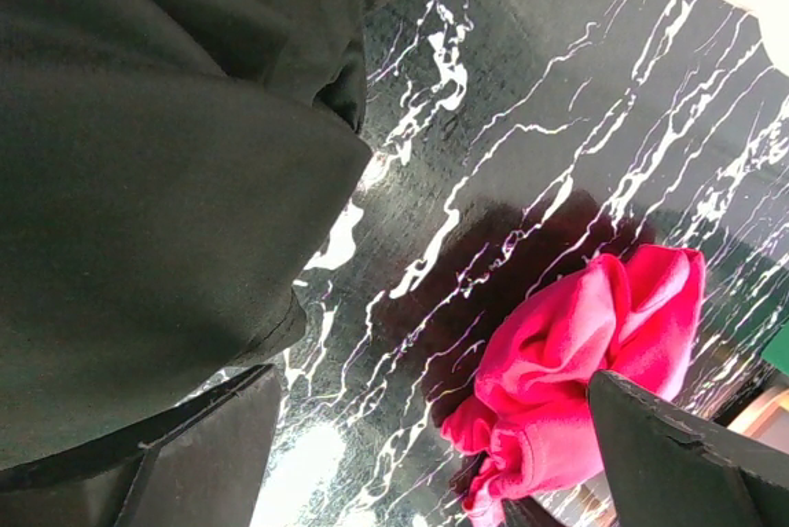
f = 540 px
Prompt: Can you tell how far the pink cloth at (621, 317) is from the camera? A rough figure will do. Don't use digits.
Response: Thirty-one centimetres.

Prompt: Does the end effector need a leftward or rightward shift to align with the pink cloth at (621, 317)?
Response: Right.

